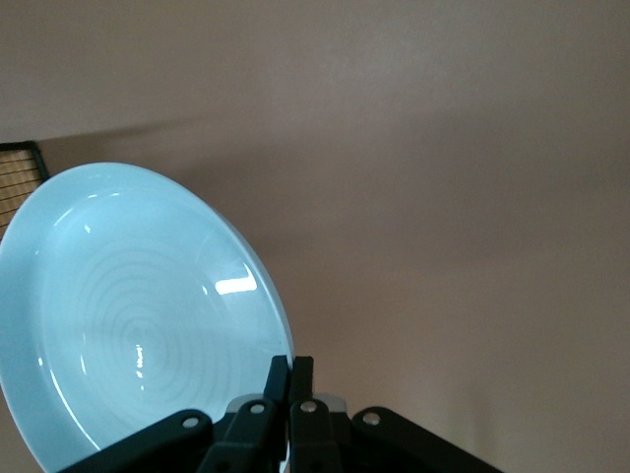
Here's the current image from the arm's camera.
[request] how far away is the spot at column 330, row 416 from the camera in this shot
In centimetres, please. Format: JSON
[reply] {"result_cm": 11.5}
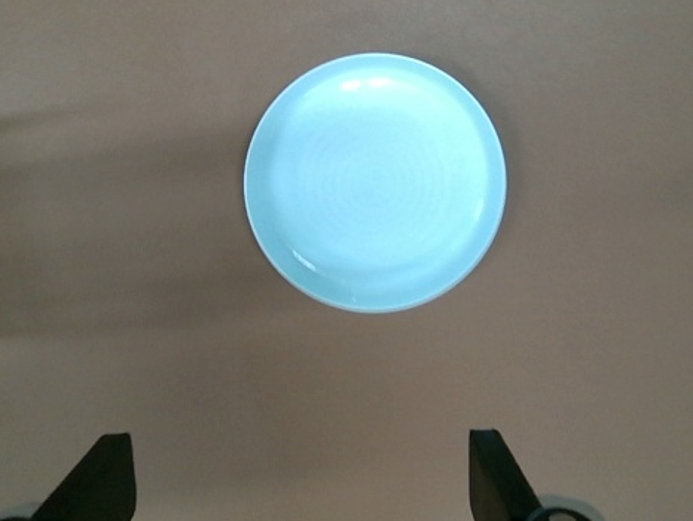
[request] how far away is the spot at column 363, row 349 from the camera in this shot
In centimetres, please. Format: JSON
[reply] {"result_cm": 46.2}
